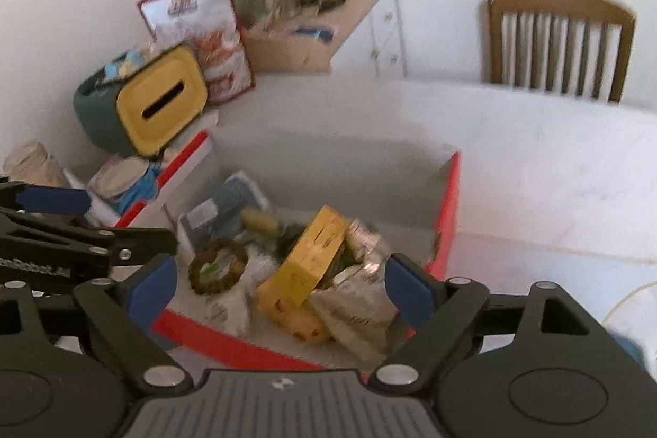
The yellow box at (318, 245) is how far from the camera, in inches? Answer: 12.1 in
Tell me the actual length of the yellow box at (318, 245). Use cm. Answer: 10.1 cm
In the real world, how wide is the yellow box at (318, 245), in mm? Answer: 31 mm
